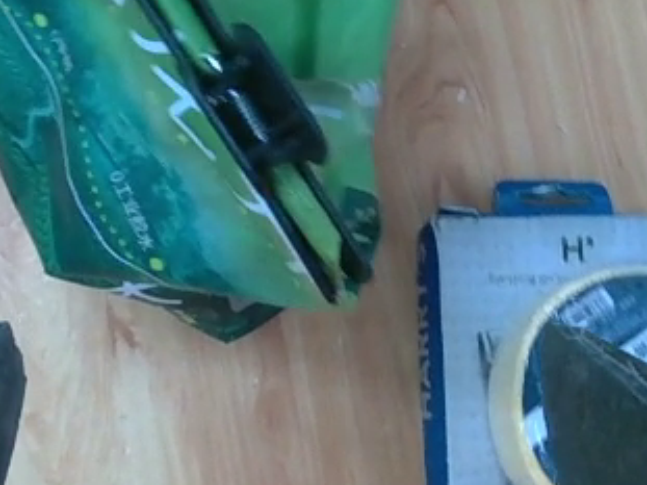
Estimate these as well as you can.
Can you see whether the surface at (566,456) or the surface at (456,173) is farther from the camera?
surface at (456,173)
Let me know the depth of the surface at (217,429). I need it in inches.
15.2
depth check: the surface at (3,138) vs the surface at (464,173), which is farther
surface at (464,173)
Which one is more in the foreground, the surface at (157,23) or the surface at (527,465)?
surface at (157,23)
